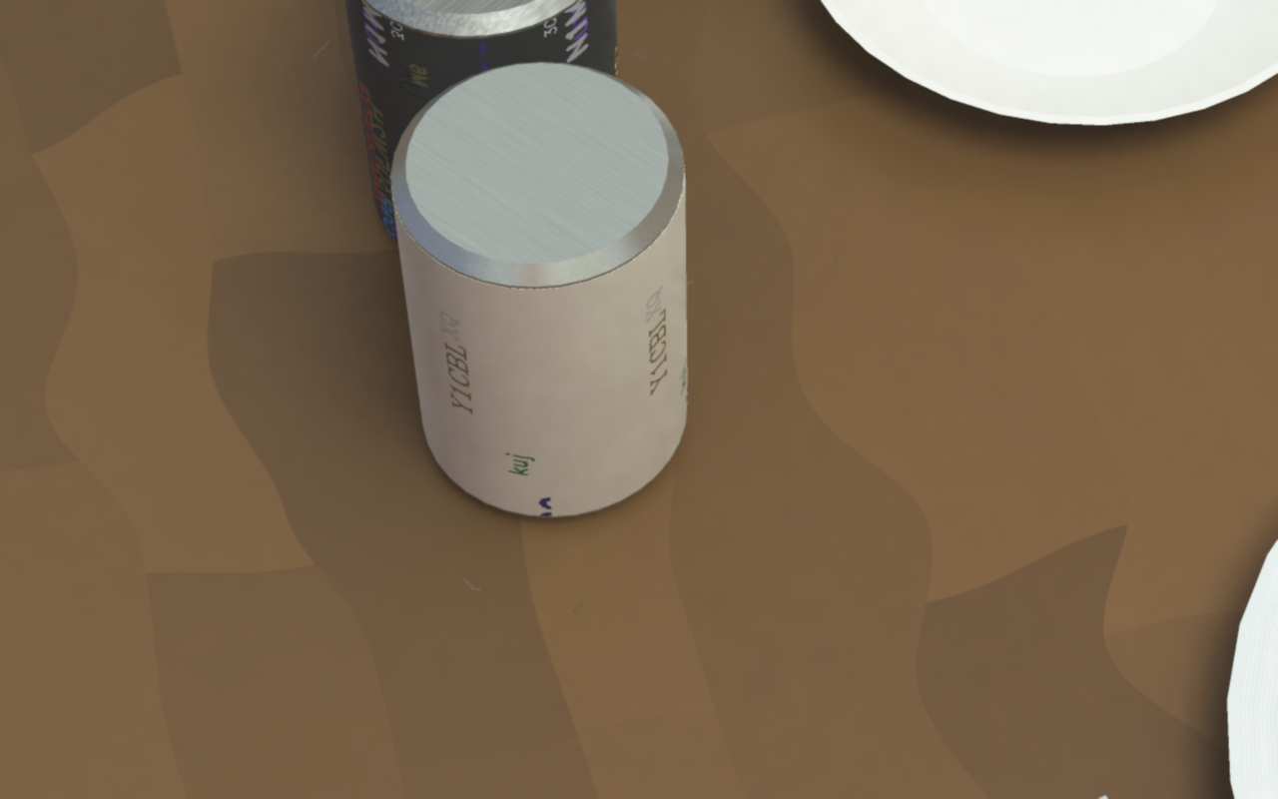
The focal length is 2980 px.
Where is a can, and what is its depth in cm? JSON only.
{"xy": [545, 286], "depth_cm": 72.9}
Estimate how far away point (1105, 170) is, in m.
0.89
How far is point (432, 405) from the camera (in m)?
0.80
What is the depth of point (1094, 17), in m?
0.92
